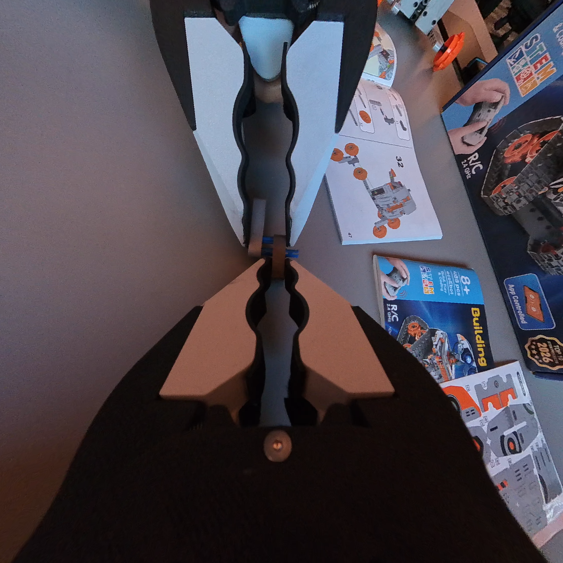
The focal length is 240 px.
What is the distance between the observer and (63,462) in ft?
0.327

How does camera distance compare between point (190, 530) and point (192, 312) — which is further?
point (192, 312)

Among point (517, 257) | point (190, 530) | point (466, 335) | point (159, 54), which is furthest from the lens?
point (517, 257)

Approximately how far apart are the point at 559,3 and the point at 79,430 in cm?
45.8

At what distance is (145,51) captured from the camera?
6.40 inches

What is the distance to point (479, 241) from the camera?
0.260 m

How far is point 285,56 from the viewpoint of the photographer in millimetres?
105

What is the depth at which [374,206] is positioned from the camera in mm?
209

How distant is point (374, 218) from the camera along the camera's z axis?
0.673 feet

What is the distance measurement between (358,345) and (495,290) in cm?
26.2

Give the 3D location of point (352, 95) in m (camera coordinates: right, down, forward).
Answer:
(0.033, -0.087, 0.110)

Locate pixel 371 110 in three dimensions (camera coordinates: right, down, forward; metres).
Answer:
(0.089, -0.170, 0.234)

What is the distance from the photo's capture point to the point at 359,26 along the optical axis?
3.97 inches

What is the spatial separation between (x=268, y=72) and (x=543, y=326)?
1.023ft

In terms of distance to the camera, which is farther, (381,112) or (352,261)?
(381,112)

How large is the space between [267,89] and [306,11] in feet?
0.184

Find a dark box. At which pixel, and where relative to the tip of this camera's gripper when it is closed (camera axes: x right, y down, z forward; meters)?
(517, 213), offset (0.235, -0.054, 0.080)

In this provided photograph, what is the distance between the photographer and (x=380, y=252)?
7.91 inches

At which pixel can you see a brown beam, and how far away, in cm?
(278, 259), 14.1 cm
